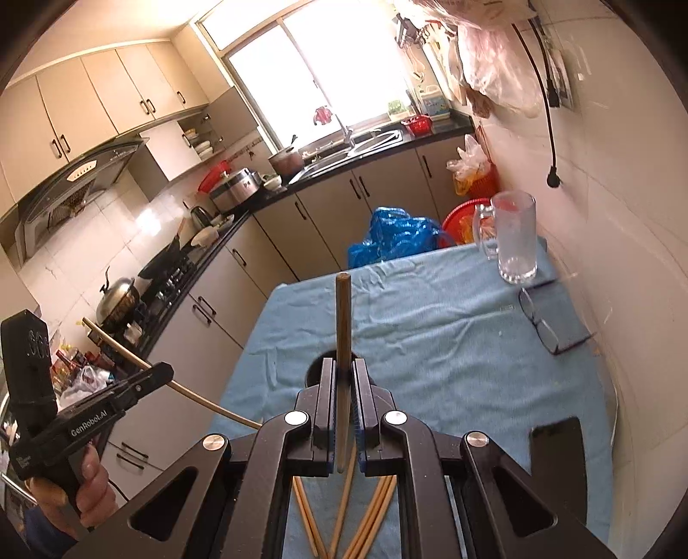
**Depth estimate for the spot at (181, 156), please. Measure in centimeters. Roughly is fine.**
134 cm

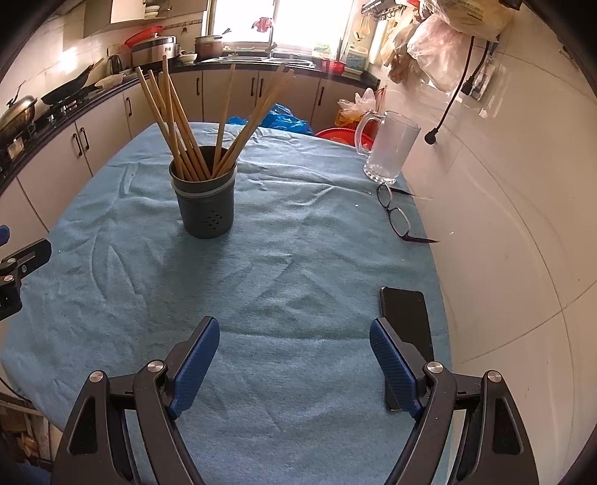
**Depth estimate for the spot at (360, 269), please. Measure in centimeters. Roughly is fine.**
31 cm

